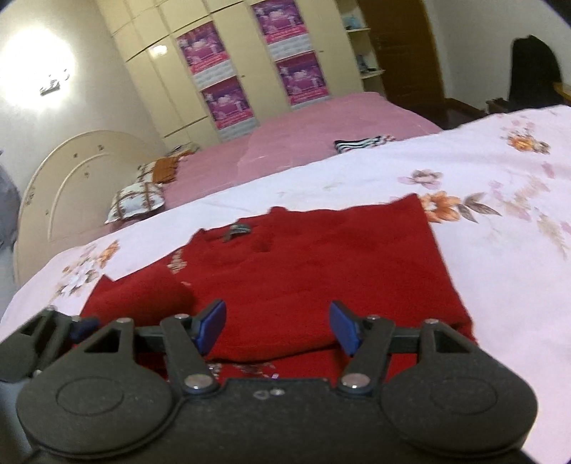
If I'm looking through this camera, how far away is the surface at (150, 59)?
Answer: 182.0 cm
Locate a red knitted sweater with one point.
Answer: (321, 264)
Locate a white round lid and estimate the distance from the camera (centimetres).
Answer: I'd need a view that shows the white round lid, and this one doesn't.
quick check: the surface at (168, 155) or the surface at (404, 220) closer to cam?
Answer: The surface at (404, 220)
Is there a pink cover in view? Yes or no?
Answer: Yes
